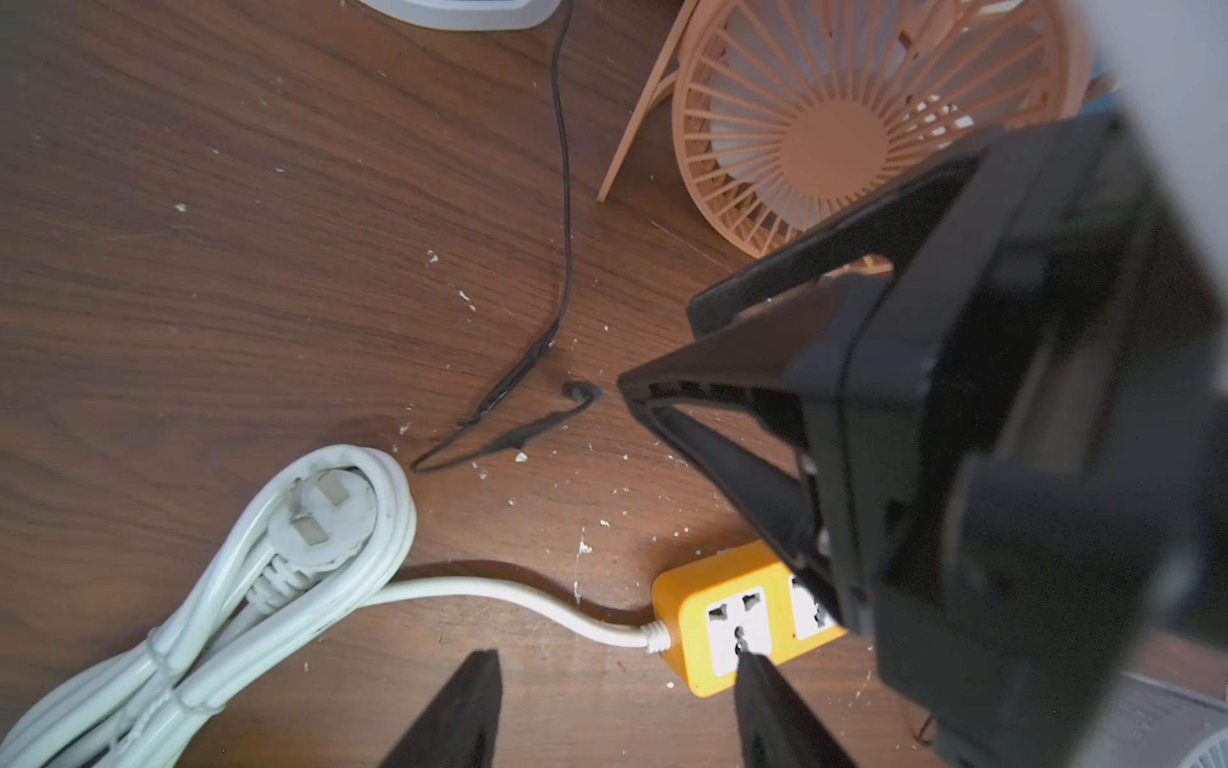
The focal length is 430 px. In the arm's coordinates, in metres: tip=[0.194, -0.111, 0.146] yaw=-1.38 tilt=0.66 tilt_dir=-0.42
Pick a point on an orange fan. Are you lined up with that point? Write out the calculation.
Orange fan: pixel (820, 91)
Where the gripper would land if it went straight down: (509, 529)
Error right in the image: about 0.089 m
Error up in the image: about 0.158 m
Image right, in the arm's axes = (cos(yaw), sin(yaw)) = (cos(-1.38), sin(-1.38)) = (0.190, -0.982)
Image up, in the arm's axes = (-sin(yaw), cos(yaw)) = (0.982, 0.190)
Move = error right * image right + error up * image up = 0.089 * (0.190, -0.982) + 0.158 * (0.982, 0.190) = (0.172, -0.057) m
Goal = tip + move = (0.194, -0.111) + (0.172, -0.057) = (0.366, -0.168) m
Distance to move = sqrt(0.172^2 + (-0.057)^2) = 0.181 m
Lined up (within 0.02 m)? 0.181 >= 0.02, so no
